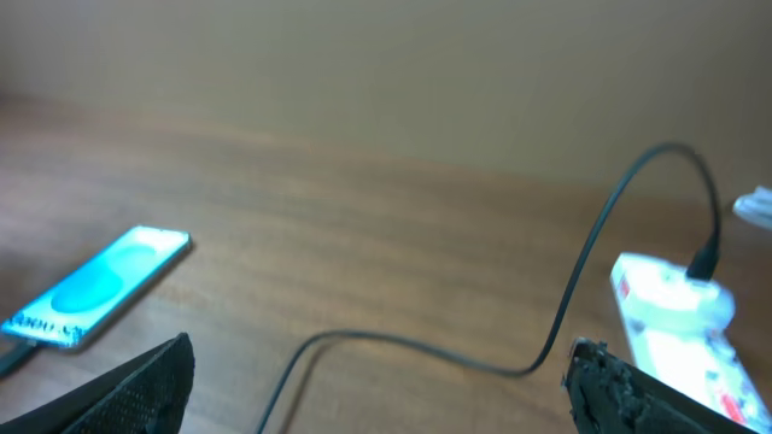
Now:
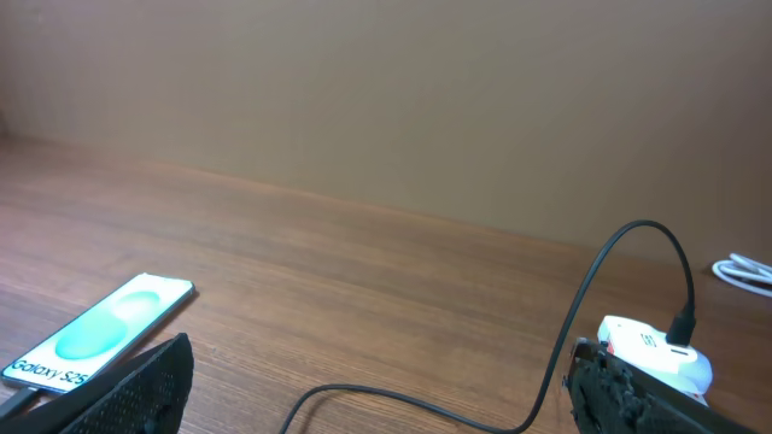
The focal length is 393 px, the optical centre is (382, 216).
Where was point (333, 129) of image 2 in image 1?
[330, 73]
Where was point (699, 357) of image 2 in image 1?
[721, 292]
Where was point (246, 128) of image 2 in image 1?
[239, 77]
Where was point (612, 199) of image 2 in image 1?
[628, 136]
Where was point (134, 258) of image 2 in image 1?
[129, 213]
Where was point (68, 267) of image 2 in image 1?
[62, 224]
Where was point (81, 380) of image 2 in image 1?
[79, 334]
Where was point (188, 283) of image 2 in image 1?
[185, 235]
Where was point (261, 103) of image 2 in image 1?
[252, 48]
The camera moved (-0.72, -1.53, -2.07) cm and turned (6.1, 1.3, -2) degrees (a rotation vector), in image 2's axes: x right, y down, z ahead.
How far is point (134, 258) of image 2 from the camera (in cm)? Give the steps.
In image 1: (129, 213)
Lens distortion: small
Corrected for the turn = (129, 213) rotated by (-6.1, -1.3, 2) degrees = (115, 246)
Disparity in x = 115 − 134 = -19 px
Pixels from centre = 115 − 382 = -267 px
Depth = (focal length × move right − pixels from centre × move ahead) / disparity = (393 × (-0.72) − (-267) × (-2.07)) / (-19) = (-282.96 − 552.69) / (-19) = -835.65 / (-19) = 44.0 cm
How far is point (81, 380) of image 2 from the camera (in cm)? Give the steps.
In image 1: (79, 334)
Lens distortion: small
Corrected for the turn = (79, 334) rotated by (-6.1, -1.3, 2) degrees = (48, 372)
Disparity in x = 48 − 81 = -33 px
Pixels from centre = 48 − 382 = -334 px
Depth = (focal length × move right − pixels from centre × move ahead) / disparity = (393 × (-0.72) − (-334) × (-2.07)) / (-33) = (-282.96 − 691.38) / (-33) = -974.34 / (-33) = 29.5 cm
